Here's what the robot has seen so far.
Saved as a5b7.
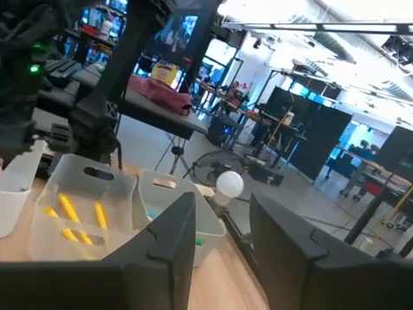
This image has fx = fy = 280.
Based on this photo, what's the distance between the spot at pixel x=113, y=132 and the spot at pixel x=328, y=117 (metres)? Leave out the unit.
4.44
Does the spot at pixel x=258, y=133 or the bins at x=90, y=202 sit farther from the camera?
spot at pixel x=258, y=133
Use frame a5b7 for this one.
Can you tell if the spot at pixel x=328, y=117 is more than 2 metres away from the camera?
yes
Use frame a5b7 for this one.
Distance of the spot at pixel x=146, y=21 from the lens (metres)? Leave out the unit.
0.50
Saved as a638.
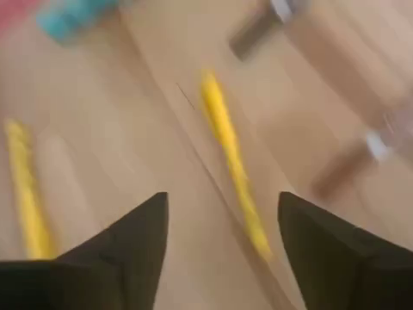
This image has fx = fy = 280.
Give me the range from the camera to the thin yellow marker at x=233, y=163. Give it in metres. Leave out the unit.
0.20
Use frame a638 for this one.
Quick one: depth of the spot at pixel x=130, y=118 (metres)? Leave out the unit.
0.23
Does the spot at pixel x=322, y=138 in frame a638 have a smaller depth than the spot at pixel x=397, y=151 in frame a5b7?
yes
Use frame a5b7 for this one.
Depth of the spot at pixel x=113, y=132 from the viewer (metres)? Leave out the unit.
0.56
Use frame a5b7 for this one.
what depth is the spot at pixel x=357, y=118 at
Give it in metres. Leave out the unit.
4.56
